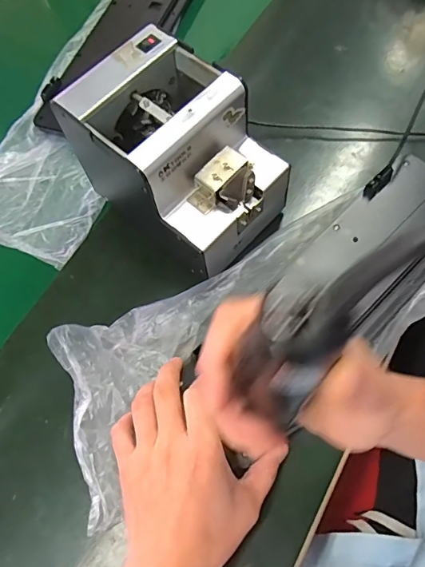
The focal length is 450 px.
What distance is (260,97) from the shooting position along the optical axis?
569mm

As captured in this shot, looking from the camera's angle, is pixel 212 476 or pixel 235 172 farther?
pixel 235 172

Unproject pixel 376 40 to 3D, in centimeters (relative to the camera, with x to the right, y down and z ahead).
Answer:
(22.7, -33.6, 62.3)

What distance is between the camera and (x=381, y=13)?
2.143ft

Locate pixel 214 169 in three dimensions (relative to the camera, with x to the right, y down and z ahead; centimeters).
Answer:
(0.2, -10.3, 40.7)

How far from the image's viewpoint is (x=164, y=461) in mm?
348

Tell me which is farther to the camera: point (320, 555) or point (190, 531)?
point (320, 555)

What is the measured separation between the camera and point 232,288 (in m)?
0.441

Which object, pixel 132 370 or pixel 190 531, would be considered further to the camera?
pixel 132 370

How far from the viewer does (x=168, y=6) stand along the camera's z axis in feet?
2.094

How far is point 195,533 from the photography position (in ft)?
1.058

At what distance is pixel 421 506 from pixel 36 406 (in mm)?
415

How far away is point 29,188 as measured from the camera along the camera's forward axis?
543mm

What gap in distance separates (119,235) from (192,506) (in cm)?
28.8

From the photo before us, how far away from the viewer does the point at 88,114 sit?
38.8 cm

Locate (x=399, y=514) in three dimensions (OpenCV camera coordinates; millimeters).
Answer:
(207, 255, 498)

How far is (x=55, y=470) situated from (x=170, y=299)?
0.613 ft

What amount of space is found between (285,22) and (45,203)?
40.5 cm

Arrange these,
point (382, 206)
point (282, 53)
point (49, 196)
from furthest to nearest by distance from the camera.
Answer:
point (282, 53) → point (49, 196) → point (382, 206)

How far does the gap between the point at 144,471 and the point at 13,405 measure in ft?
0.537

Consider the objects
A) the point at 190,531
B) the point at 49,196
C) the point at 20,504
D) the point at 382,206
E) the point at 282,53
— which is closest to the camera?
the point at 190,531

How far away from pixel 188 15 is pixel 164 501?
66.3cm

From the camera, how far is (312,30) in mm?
615
